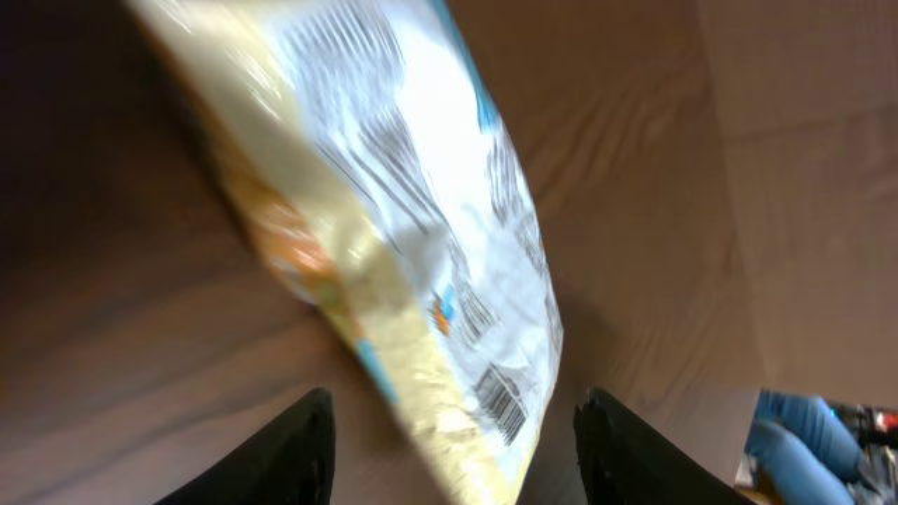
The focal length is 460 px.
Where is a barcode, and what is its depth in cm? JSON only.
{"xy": [500, 404], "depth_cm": 16.2}
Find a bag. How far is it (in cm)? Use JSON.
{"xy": [359, 145], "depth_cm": 12.9}
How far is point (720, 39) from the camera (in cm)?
57.3
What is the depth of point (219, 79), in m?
0.099
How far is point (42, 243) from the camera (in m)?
0.117
